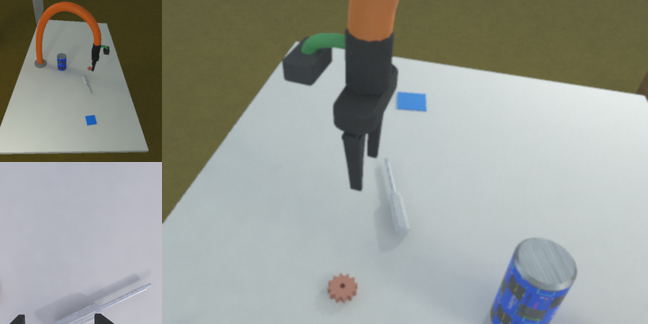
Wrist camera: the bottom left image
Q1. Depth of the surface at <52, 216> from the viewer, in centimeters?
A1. About 23.6 centimeters.

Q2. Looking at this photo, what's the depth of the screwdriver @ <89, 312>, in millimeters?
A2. The screwdriver @ <89, 312> sits about 224 millimeters away.

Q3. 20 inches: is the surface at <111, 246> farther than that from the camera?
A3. no

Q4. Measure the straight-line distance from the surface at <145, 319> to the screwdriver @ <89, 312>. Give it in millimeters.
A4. Approximately 94 millimeters.

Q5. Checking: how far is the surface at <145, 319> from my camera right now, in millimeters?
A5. Depth: 261 millimeters.

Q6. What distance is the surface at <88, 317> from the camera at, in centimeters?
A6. Maybe 22.3 centimeters.

